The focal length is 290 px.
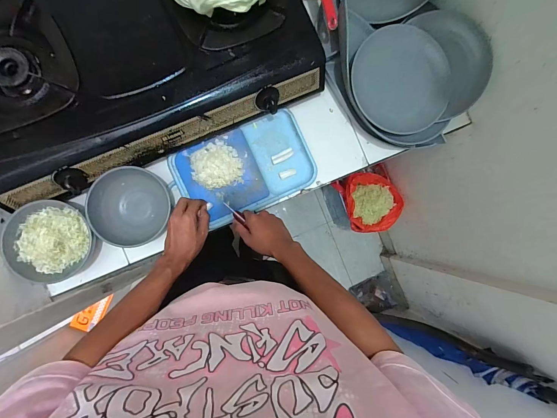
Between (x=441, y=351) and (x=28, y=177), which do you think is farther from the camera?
(x=441, y=351)

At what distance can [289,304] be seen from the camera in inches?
15.69

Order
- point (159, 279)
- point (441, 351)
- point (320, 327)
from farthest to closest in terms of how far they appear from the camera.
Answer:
point (441, 351) > point (159, 279) > point (320, 327)

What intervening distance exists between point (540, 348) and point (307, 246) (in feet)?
3.064

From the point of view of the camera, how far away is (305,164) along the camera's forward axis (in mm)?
691

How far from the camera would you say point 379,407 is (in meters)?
0.260

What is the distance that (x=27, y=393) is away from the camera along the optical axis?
0.285 m

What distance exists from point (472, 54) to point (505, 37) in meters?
0.071

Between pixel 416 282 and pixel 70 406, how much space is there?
4.366 feet

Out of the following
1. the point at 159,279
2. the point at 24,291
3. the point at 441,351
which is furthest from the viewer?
the point at 441,351

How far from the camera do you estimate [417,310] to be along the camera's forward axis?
53.28 inches

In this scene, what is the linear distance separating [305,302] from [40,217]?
55.7 centimetres

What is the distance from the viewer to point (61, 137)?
1.746 feet

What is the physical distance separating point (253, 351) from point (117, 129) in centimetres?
46.9

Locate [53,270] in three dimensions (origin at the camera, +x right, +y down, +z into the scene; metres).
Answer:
(-0.461, 0.125, 0.599)

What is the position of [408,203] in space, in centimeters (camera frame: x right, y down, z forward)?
(52.3, -2.4, 117.4)

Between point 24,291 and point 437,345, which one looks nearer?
point 24,291

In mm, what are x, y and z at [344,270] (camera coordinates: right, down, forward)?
(347, 323, 1534)

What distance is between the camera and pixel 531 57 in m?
0.586

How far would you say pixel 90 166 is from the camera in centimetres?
56.8

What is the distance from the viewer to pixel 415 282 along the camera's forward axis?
130.8cm

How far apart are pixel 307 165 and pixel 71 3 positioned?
54.4cm

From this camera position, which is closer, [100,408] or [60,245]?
[100,408]
